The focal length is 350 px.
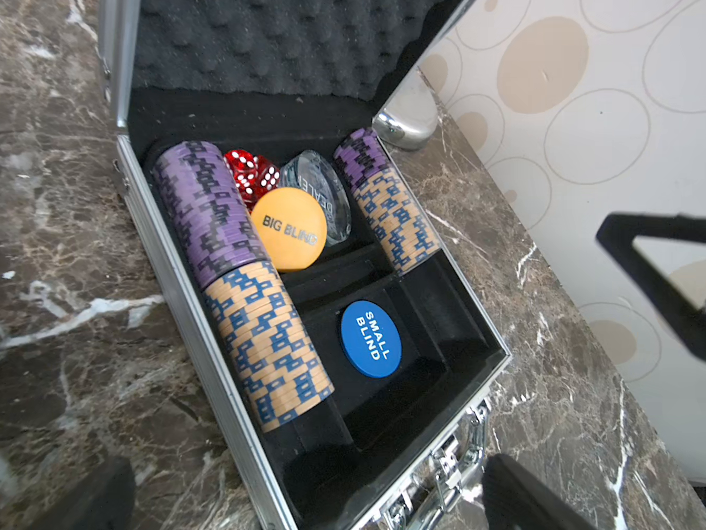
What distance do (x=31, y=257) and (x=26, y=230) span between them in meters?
0.014

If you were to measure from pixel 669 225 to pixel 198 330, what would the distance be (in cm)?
22.9

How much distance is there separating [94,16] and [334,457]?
314 millimetres

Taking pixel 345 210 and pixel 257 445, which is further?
pixel 345 210

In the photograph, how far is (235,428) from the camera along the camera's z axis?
0.145 metres

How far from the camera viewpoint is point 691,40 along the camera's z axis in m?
0.423

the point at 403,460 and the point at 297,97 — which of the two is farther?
the point at 297,97

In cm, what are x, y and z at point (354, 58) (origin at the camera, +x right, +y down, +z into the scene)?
(-0.1, -13.5, 25.3)

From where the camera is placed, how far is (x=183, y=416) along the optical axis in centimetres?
15.6

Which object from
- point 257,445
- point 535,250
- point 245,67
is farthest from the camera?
point 535,250

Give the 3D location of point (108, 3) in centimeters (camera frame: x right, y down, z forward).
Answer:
(-9.9, -9.9, 13.3)

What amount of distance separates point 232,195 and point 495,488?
0.154 metres

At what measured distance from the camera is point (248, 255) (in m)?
0.164

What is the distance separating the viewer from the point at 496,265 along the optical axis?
1.304 ft

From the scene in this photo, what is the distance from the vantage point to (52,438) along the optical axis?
0.406ft

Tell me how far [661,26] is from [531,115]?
5.33 inches

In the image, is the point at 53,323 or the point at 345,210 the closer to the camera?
the point at 53,323

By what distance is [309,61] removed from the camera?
228 mm

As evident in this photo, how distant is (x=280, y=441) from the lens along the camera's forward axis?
170 millimetres

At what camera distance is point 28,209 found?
0.153m

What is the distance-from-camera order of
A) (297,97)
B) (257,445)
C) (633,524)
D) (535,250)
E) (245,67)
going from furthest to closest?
(535,250) → (633,524) → (297,97) → (245,67) → (257,445)

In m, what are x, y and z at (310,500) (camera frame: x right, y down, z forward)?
(-0.021, 0.104, 0.162)

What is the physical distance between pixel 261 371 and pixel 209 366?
0.024m
